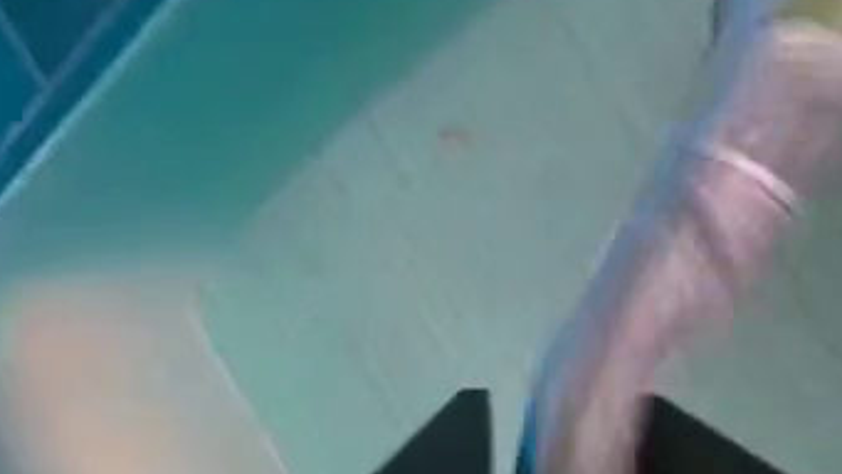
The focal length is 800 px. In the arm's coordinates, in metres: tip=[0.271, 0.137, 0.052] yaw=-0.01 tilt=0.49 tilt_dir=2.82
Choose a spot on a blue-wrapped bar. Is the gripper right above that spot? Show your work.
Blue-wrapped bar: at (695, 290)
Spot straight below the gripper: (570, 419)
Error right in the image ≈ 0.018 m
Error up in the image ≈ 0.022 m
Image right, in the arm's axes = (cos(yaw), sin(yaw)) = (cos(-0.01), sin(-0.01)) = (1.000, -0.010)
Image up, in the arm's axes = (-sin(yaw), cos(yaw)) = (0.010, 1.000)
Move = error right * image right + error up * image up = 0.018 * (1.000, -0.010) + 0.022 * (0.010, 1.000) = (0.018, 0.022) m
Target = tip + move = (0.271, 0.137) + (0.018, 0.022) = (0.289, 0.159) m
Distance to move = sqrt(0.018^2 + 0.022^2) = 0.028 m
Lined up (within 0.02 m)? 0.028 >= 0.02, so no
